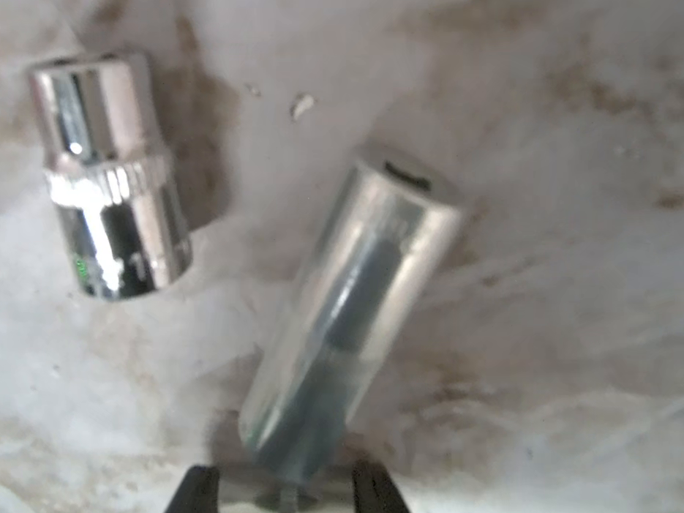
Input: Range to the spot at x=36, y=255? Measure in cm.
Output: 7.9 centimeters
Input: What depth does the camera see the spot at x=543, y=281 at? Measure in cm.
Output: 8.4 centimeters
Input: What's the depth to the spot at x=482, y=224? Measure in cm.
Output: 7.9 centimeters
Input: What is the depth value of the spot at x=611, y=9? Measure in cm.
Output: 6.5 centimeters
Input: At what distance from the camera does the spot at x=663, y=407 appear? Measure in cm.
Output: 9.6 centimeters
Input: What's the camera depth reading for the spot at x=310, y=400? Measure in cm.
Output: 7.7 centimeters
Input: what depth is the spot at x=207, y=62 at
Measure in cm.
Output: 6.6 centimeters
